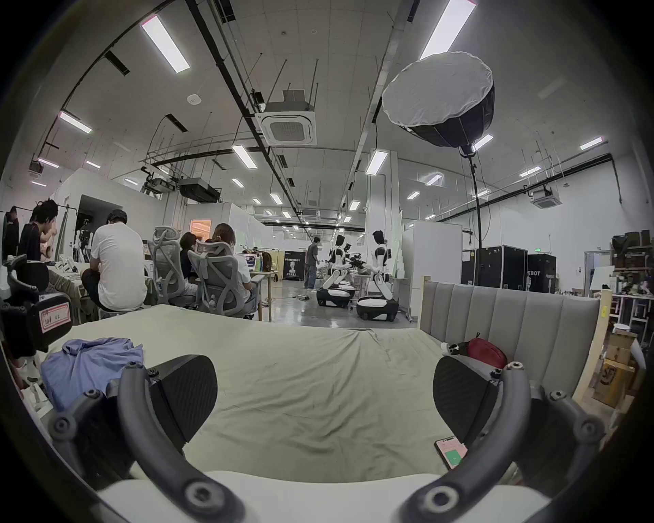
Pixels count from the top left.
Prompt: Which of these is closer to the viewer: the point at (420,268) or the point at (486,210)?
Response: the point at (420,268)

Prompt: Looking at this photo, what's the depth of the point at (308,378)? A rough figure will do.
Response: approx. 0.6 meters

Prompt: What is the distance between the camera and the point at (432,211)? A rough figure will do.
Response: approx. 7.0 meters

